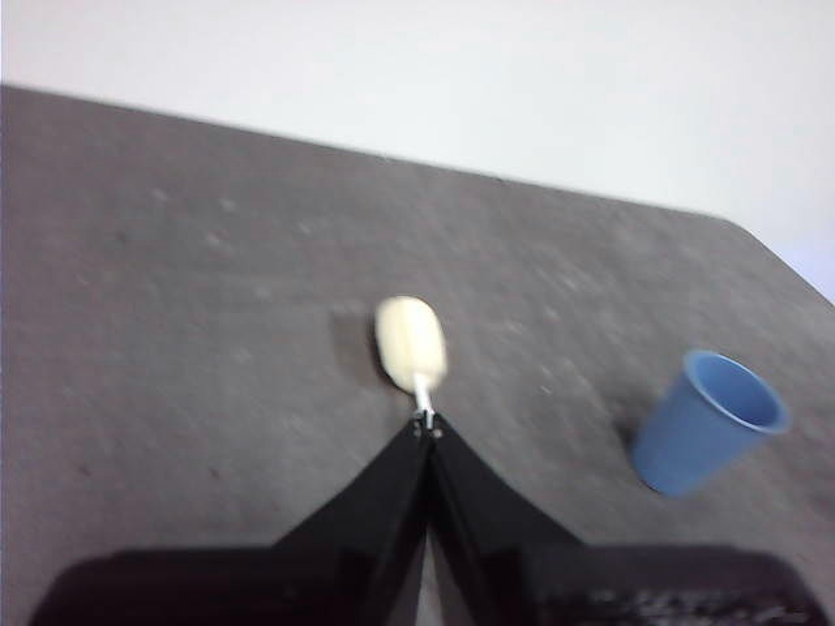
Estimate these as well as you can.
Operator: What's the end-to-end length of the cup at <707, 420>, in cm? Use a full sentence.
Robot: The longest side of the cup at <707, 420> is approximately 12.2 centimeters.
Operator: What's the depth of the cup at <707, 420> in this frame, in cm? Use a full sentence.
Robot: From the viewpoint of this photo, the cup at <707, 420> is 43.5 centimeters away.
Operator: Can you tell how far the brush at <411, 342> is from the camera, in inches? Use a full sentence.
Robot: The z-distance from the camera to the brush at <411, 342> is 17.4 inches.
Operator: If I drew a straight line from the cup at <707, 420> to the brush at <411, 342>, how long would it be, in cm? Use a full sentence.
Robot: A straight line from the cup at <707, 420> to the brush at <411, 342> would be 22.4 centimeters long.
